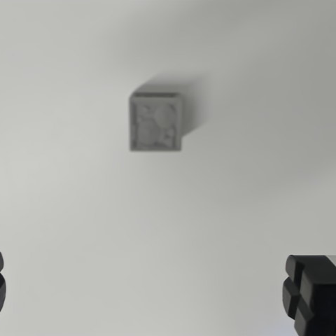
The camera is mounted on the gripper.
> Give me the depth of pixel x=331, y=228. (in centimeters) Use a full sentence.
The camera's distance to pixel x=331, y=228 comes out to 44.8 cm.
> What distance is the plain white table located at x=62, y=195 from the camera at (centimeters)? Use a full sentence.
The plain white table located at x=62, y=195 is at a depth of 42.3 cm.
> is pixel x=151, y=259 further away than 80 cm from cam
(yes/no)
no
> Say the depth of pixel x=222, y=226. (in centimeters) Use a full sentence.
Judging by eye, pixel x=222, y=226 is 44.2 cm from the camera.
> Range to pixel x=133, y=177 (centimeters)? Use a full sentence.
The camera sees pixel x=133, y=177 at a depth of 41.9 cm.
